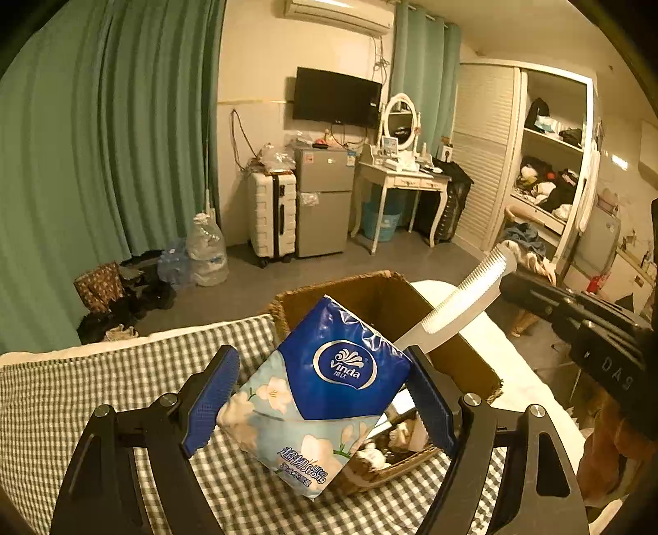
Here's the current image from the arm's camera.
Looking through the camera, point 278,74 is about 1.4 m away.
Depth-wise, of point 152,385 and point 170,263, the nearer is point 152,385.
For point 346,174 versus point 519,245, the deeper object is point 346,174.
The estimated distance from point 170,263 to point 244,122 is 1.1 m.
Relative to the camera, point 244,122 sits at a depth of 1.5 m.
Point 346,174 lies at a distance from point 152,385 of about 1.7 m.
